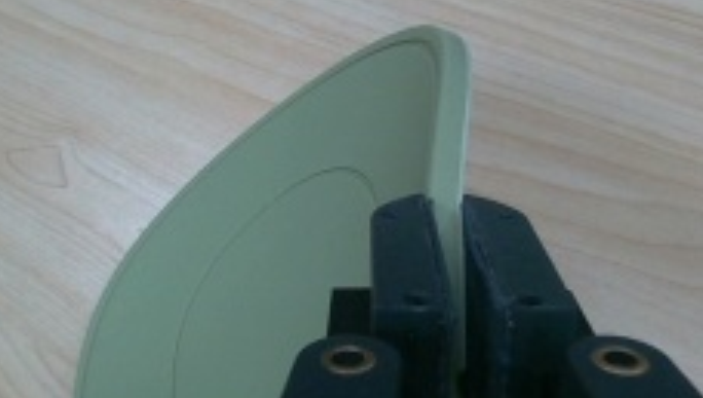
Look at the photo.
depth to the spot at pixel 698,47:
0.232 m
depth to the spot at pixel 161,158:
0.245 m
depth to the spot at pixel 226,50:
0.265 m
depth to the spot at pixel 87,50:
0.276 m
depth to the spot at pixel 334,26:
0.262 m
